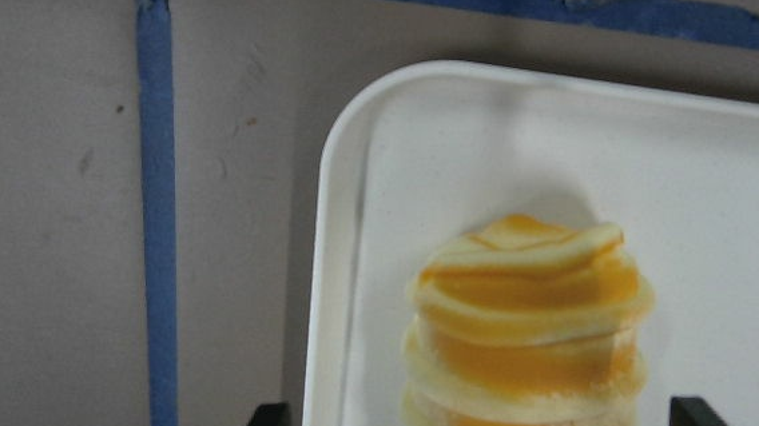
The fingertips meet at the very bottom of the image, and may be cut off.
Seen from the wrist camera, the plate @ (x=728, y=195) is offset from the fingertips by 0.07 meters right.
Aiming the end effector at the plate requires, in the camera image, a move up.
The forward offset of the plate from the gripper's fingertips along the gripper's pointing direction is 0.02 meters.
